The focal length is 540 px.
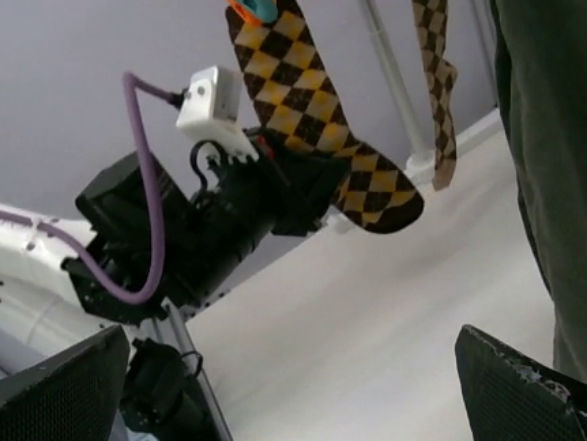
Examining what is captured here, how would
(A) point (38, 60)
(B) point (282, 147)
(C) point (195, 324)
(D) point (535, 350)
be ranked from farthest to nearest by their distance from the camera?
1. (C) point (195, 324)
2. (A) point (38, 60)
3. (D) point (535, 350)
4. (B) point (282, 147)

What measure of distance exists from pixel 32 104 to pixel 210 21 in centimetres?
27.5

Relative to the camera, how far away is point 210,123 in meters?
0.40

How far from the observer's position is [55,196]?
2.631ft

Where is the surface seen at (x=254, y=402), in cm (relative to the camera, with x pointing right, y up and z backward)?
(-5.0, -23.1, -66.4)

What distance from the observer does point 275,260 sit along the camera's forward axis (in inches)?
35.06

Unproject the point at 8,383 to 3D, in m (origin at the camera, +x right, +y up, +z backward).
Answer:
(-0.054, -0.031, -0.099)

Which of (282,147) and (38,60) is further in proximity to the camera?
(38,60)

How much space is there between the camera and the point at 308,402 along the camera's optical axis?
0.62 metres

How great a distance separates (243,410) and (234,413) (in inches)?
0.45

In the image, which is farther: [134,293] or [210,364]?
[210,364]

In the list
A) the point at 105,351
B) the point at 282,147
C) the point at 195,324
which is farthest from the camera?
the point at 195,324

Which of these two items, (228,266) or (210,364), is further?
(210,364)

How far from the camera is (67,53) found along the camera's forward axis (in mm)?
741

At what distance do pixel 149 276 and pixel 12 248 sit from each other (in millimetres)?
146

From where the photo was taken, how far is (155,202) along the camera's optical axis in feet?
1.22

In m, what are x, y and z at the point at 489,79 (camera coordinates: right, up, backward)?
(0.366, 0.261, -1.006)

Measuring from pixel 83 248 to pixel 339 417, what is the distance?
1.104 ft

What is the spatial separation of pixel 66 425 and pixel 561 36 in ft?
0.62

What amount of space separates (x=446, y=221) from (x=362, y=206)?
0.28 metres

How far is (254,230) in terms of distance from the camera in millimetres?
431

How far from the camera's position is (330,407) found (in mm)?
605

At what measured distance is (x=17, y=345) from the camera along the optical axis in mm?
850
